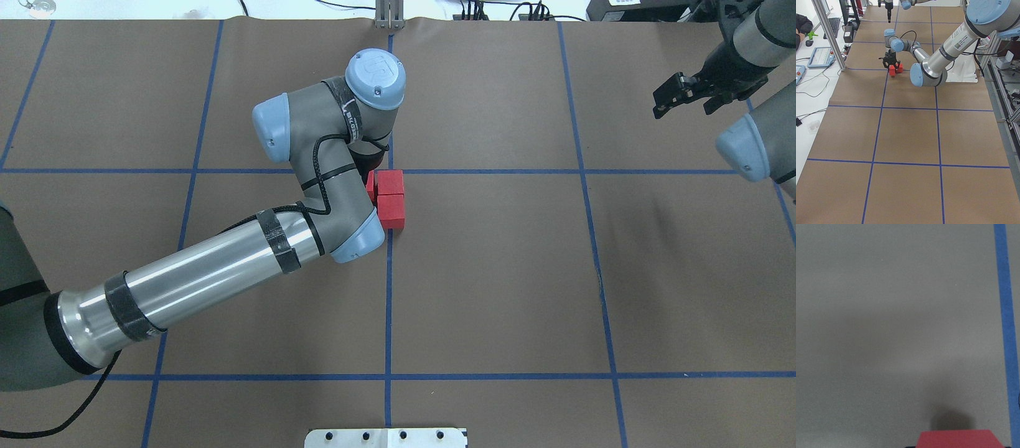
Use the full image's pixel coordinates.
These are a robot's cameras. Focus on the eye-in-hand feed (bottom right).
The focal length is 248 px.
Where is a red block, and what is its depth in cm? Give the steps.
Pixel: (959, 441)
Opposite edges: (918, 441), (999, 441)
Apparent size = 999 − 918 = 81 px
Actual size ≈ 4.8 cm
Distance = focal length × actual size ÷ apparent size = 248 × 4.8 ÷ 81 = 14.7 cm
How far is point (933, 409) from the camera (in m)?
0.19
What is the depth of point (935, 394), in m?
0.19
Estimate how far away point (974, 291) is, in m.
0.21
